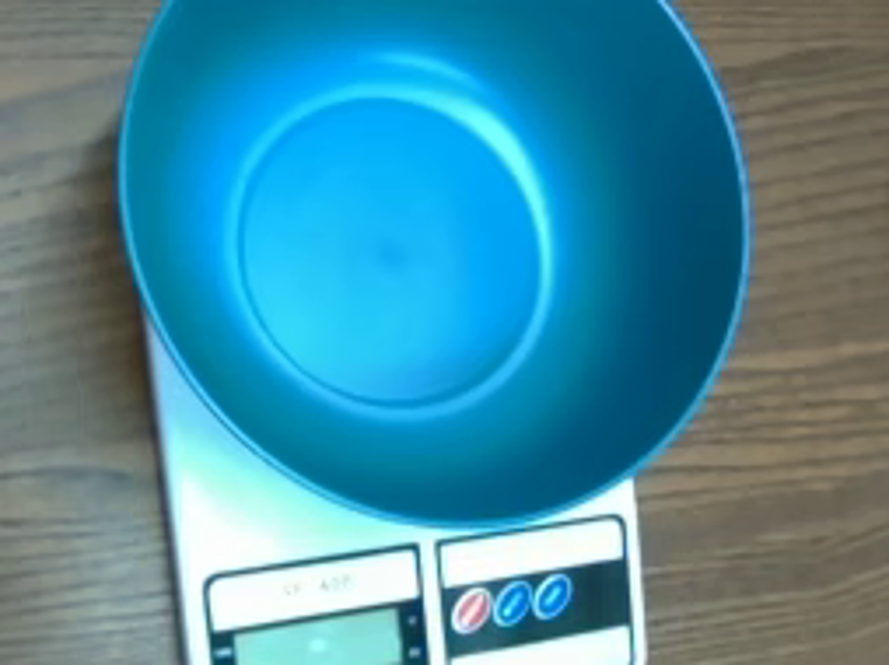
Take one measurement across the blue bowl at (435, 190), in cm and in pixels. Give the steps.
Actual size ≈ 16.5 cm
Edge pixels: (120, 197), (747, 197)
Size in pixels = 747 - 120 = 627 px
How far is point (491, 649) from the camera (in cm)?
37.1
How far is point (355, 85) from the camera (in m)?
0.341
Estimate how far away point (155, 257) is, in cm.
27.5
